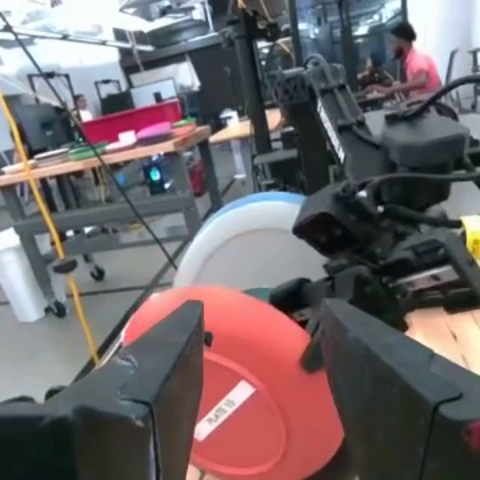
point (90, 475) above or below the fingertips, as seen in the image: Below.
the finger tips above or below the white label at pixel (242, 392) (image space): Above.
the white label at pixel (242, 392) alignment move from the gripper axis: Left 0.001 m, down 0.163 m.
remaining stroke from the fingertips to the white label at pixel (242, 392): 0.175 m.
